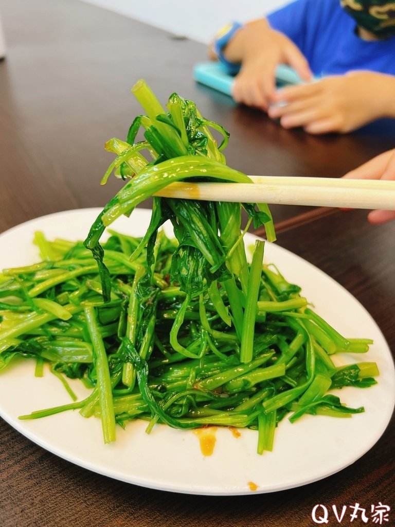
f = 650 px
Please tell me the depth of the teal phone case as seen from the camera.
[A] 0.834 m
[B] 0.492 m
[A] 0.834 m
